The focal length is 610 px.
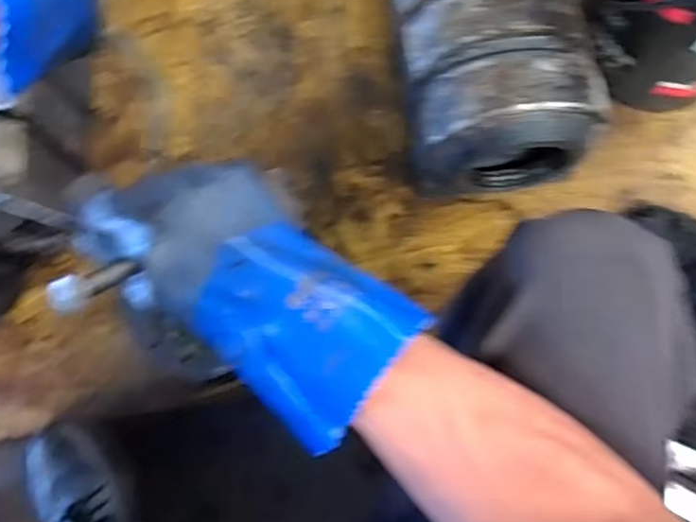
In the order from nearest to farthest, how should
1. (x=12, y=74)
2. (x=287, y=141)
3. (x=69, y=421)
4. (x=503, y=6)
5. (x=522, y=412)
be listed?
(x=12, y=74), (x=522, y=412), (x=503, y=6), (x=69, y=421), (x=287, y=141)

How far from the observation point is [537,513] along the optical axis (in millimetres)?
298

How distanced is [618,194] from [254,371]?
72.6 cm

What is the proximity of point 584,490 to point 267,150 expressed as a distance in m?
0.743

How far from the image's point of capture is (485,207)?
89.7cm

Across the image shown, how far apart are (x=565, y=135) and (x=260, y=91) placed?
1.609 feet

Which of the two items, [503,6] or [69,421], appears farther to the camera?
[69,421]

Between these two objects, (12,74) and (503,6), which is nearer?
(12,74)

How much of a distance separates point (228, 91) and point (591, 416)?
0.779 metres

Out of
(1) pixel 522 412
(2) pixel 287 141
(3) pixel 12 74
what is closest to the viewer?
(3) pixel 12 74

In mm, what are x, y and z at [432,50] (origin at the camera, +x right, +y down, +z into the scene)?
(107, -265, 730)

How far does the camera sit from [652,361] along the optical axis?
1.174 ft

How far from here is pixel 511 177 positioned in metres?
0.799

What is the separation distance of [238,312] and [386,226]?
558 millimetres

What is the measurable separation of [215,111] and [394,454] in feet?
2.447

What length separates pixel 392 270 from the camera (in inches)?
33.72

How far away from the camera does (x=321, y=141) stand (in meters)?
0.931

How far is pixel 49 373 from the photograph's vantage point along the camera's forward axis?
0.887 m

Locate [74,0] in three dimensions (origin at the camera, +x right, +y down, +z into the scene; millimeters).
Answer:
(-141, -136, 313)

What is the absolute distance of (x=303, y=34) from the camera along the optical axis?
0.974 metres

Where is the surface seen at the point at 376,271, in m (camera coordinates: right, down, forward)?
(0.043, 0.011, 0.855)

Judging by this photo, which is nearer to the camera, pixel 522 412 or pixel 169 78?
pixel 522 412

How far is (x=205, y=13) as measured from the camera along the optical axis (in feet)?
3.237
